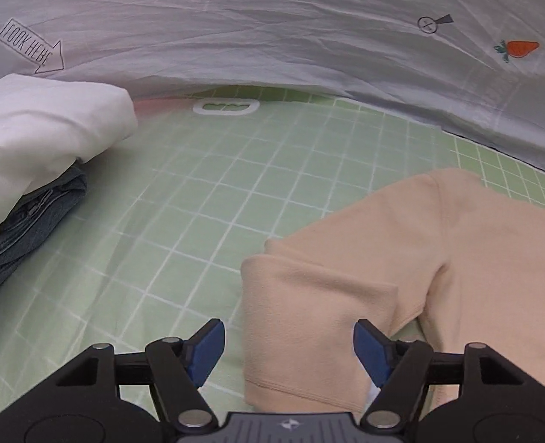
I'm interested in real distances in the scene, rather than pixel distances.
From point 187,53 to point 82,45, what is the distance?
6.68 inches

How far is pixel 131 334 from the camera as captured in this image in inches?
8.74

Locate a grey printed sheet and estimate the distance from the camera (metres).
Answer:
[290,33], 0.407 metres

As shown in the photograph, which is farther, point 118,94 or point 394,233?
point 118,94

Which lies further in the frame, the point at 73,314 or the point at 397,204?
the point at 397,204

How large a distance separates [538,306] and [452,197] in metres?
0.16

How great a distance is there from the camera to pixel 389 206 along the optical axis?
0.30 metres

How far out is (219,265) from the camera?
10.46 inches

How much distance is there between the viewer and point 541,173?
0.38 metres

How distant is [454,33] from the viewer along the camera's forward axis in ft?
1.11

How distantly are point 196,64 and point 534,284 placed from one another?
1.674 ft

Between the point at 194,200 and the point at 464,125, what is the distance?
0.40m

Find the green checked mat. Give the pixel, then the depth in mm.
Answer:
(213, 213), 306 mm

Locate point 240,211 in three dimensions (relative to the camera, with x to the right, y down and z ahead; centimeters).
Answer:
(-3.1, -1.0, 30.8)

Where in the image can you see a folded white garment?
(20, 140)

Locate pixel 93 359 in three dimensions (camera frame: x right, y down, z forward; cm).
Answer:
(-5.6, 4.1, 8.0)

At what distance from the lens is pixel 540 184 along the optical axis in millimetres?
357

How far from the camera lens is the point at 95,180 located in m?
0.35

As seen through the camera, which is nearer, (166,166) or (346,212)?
(346,212)

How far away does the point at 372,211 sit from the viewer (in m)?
0.30
